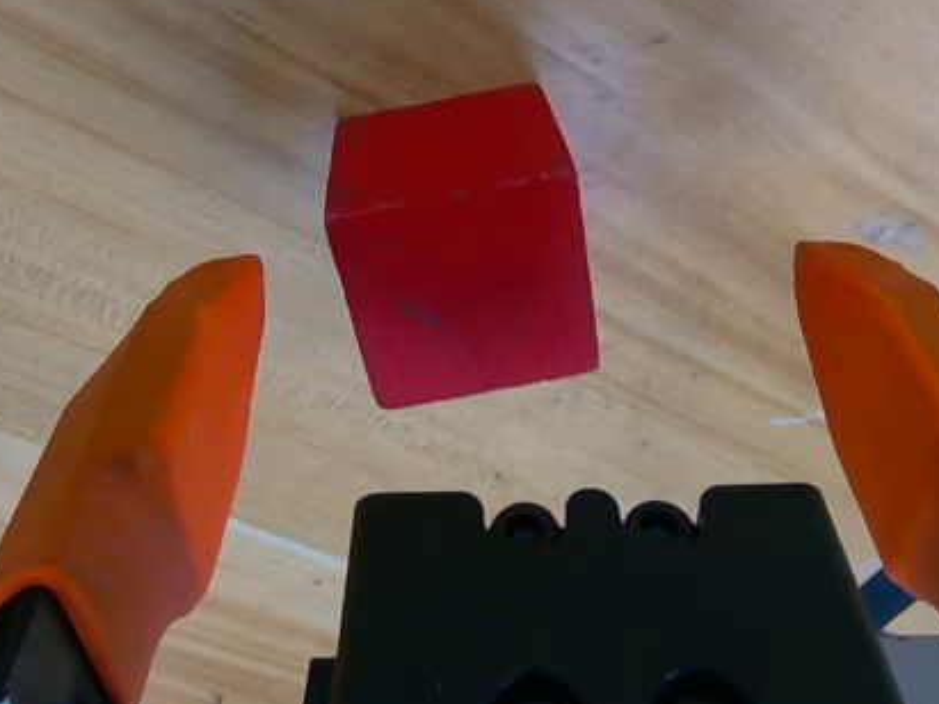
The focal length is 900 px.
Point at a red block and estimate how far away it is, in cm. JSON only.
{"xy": [455, 225], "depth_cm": 13.8}
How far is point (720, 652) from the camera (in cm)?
6.6
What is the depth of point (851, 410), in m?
0.124
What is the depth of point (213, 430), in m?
0.112
